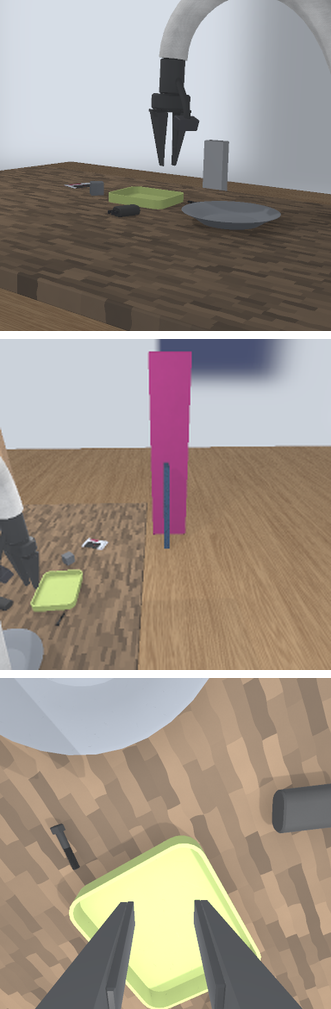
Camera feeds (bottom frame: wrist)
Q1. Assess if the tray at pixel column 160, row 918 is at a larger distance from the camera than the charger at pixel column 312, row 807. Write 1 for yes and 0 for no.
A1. 1

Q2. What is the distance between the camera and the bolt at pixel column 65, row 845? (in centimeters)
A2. 17.1 cm

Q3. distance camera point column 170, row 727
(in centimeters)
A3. 15.4 cm

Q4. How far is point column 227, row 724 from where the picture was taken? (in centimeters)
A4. 15.4 cm

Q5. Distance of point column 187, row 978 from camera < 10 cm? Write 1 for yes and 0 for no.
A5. 0

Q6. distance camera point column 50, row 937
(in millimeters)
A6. 208 mm

